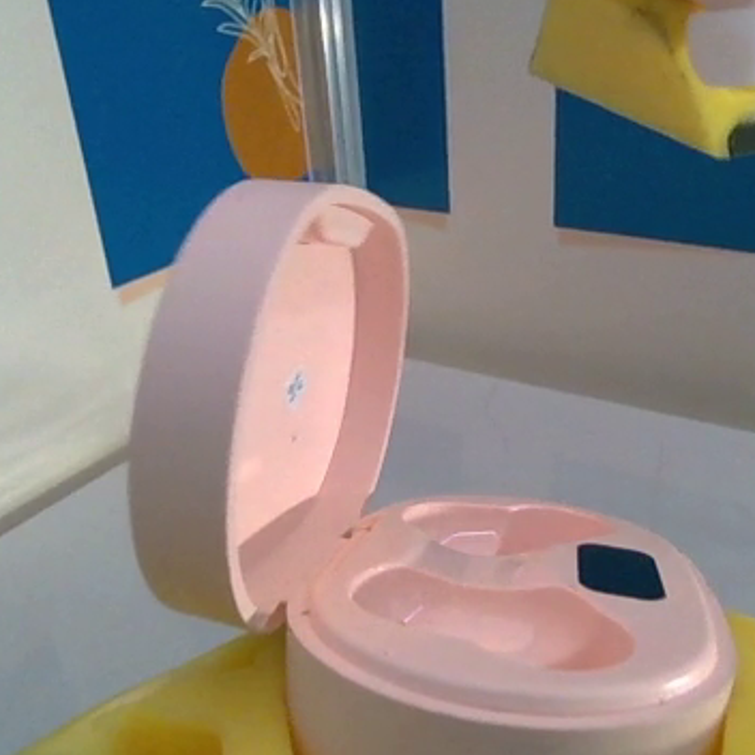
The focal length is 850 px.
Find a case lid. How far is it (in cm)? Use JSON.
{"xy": [249, 344], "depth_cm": 6.1}
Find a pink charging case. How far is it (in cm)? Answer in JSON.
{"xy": [550, 704], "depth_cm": 5.9}
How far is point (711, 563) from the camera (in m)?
0.54
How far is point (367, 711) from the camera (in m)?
0.06
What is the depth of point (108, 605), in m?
0.51
